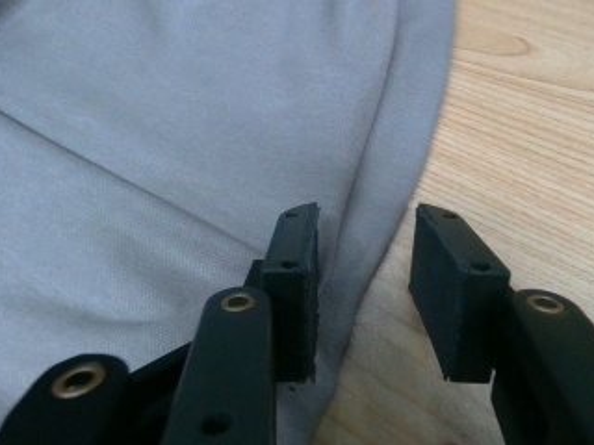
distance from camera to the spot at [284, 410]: 81 mm
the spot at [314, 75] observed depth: 133 mm
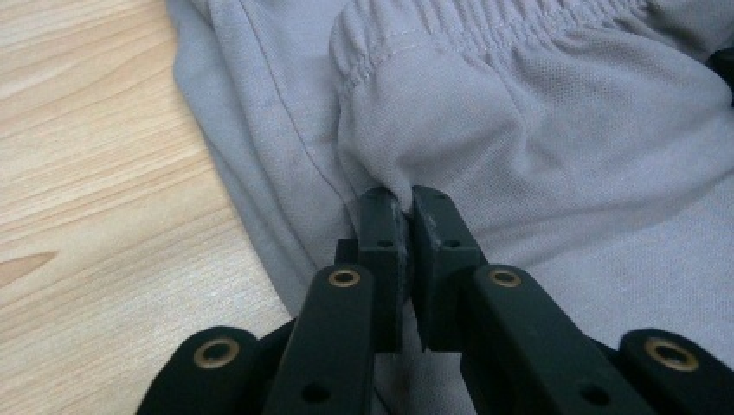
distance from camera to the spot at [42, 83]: 149 mm
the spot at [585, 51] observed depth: 144 mm
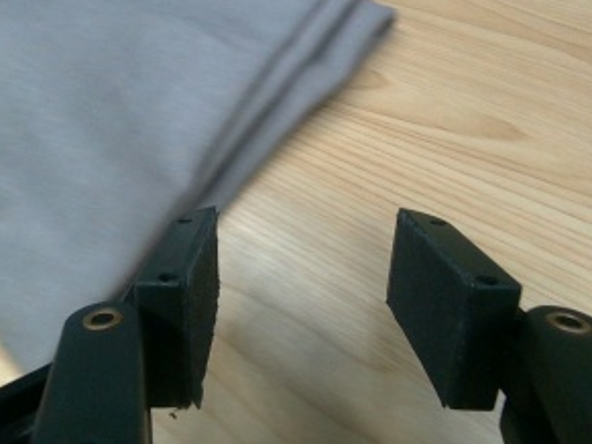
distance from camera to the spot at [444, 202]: 138 mm
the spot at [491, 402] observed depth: 75 mm
